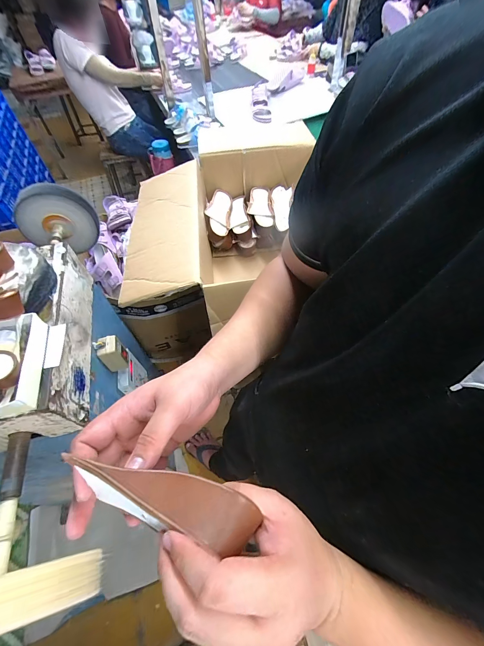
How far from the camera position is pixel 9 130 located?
74.01 inches

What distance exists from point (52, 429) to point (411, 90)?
72.5 cm

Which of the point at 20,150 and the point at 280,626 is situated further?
the point at 20,150

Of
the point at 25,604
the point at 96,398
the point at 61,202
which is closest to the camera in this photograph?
the point at 25,604

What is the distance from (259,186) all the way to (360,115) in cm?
80.5

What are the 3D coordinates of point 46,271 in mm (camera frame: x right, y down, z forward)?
(-431, -113, 613)

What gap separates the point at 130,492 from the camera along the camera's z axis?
0.720 feet

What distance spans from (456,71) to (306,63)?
258.5 cm

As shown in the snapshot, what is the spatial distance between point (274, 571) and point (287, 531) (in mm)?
40

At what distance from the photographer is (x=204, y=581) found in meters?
0.174

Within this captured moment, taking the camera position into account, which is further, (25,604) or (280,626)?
(25,604)

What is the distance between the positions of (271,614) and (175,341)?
1.386m

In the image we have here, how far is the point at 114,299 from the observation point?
1135mm

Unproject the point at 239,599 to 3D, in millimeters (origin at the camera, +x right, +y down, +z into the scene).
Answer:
(-1, 170, 172)

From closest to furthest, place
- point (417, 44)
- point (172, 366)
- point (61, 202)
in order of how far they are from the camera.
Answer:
point (417, 44) → point (61, 202) → point (172, 366)

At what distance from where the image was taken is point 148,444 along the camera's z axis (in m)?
0.244

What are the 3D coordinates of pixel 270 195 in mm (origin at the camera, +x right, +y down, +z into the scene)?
(96, -428, 931)

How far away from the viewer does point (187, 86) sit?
6.586ft

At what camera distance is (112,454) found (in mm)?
280

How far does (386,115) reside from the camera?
0.184 m

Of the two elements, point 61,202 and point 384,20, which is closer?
point 61,202

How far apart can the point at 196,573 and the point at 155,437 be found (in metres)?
0.101

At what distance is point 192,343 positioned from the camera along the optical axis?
1.585m
